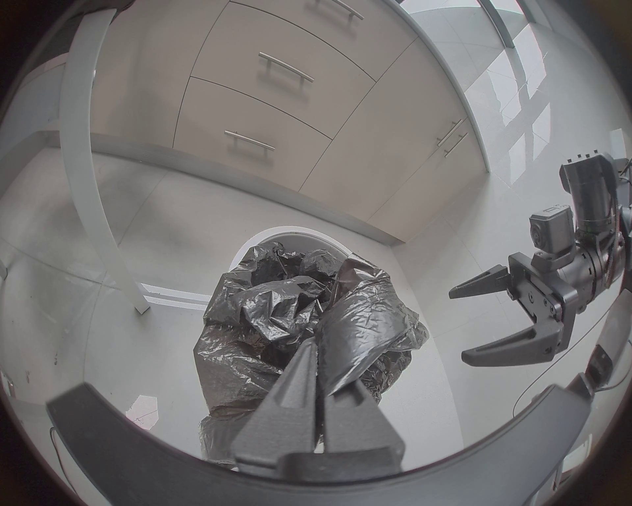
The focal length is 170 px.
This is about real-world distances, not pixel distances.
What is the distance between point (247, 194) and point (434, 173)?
809 mm

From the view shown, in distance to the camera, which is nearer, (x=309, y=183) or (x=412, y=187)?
(x=309, y=183)

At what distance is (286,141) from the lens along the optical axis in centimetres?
45.7

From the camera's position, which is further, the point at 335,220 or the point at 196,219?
the point at 335,220

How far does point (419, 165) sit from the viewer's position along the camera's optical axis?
0.584 metres

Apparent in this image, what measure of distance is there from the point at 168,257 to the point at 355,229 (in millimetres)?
841

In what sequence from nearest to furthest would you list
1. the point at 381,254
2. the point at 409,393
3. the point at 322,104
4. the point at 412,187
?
the point at 322,104 → the point at 409,393 → the point at 412,187 → the point at 381,254

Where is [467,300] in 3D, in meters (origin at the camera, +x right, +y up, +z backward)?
(0.762, -0.238, -0.659)

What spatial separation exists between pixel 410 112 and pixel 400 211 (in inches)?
18.45

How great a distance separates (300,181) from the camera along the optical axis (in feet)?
1.895

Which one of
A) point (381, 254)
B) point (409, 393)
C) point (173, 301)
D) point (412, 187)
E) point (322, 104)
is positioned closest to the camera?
point (173, 301)

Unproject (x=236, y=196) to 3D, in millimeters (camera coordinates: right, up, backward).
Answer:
(-294, 211, -579)

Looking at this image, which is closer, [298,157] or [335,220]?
[298,157]

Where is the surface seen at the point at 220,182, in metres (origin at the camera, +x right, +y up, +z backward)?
(-0.364, 0.269, -0.571)

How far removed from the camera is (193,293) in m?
0.322

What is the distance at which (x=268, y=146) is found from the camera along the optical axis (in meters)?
0.436

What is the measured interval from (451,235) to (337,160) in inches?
29.74

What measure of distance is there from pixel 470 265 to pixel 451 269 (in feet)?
0.347

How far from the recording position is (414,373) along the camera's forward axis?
0.527 m

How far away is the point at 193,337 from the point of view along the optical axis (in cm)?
27.1

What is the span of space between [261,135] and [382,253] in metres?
0.875

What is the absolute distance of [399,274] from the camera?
0.963m

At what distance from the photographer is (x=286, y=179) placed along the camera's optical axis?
0.562m
